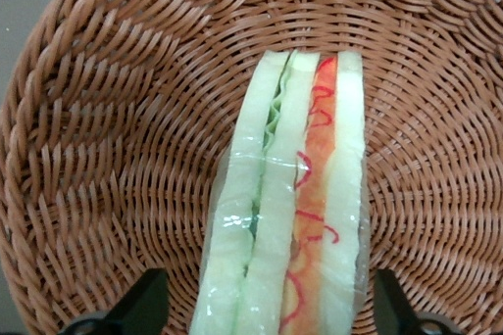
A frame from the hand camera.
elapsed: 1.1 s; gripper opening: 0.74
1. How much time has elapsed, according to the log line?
1.1 s
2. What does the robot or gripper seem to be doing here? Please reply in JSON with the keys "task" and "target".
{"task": "picking up or putting down an item in a basket", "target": "wrapped sandwich"}
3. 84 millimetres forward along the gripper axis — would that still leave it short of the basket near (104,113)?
Nope
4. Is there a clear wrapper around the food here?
Yes, it's wrapped in clear plastic.
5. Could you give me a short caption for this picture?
A wrapped sandwich in a wicker basket
